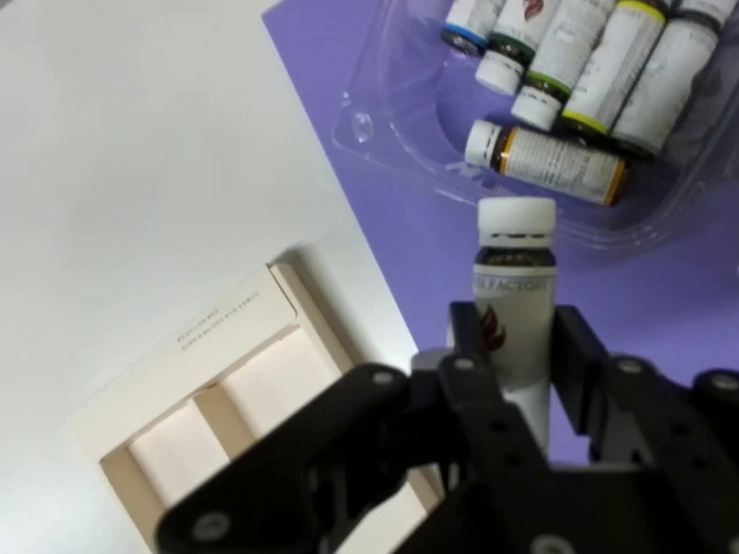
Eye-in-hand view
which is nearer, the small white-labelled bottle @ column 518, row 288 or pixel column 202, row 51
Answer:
The small white-labelled bottle @ column 518, row 288
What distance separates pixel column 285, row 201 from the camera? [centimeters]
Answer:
34.4 centimeters
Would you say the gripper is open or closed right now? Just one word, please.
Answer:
Closed
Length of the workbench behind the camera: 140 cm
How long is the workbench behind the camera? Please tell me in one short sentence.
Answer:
The workbench behind the camera is 140 cm long.
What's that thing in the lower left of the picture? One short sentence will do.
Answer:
It's a cream-coloured box with open compartments.
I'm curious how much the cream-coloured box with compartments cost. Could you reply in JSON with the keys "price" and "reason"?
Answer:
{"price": null, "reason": "The photo doesn't show what the box cost."}
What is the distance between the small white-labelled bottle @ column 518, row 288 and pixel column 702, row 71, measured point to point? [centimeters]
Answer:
17.4 centimeters
